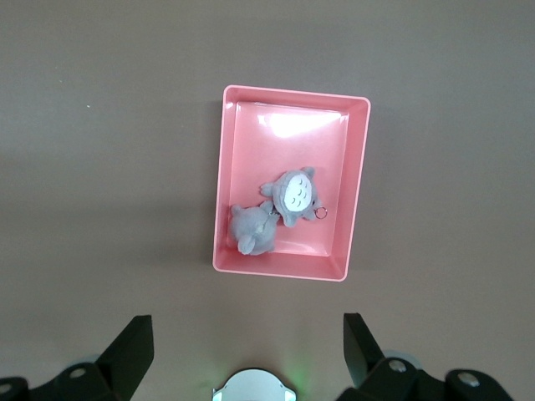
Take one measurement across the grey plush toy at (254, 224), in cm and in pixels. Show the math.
Physical size ≈ 8.9 cm
Opposite edges: (252, 207), (258, 254)
Apparent size = √((258 − 252)² + (254 − 207)²) = 47 px
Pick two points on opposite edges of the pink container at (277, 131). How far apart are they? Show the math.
Physical size ≈ 24.6 cm
Opposite edges: (218, 177), (357, 190)
Apparent size = √((357 − 218)² + (190 − 177)²) = 140 px
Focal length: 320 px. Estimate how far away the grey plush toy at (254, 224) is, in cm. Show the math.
Depth = focal length × physical size / apparent size = 320 × 8.9 / 47 = 60.6 cm
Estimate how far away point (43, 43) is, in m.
0.603
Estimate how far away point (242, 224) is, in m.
0.610
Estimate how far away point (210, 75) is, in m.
0.612
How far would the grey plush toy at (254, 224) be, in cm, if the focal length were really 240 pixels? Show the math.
Depth = focal length × physical size / apparent size = 240 × 8.9 / 47 = 45.4 cm
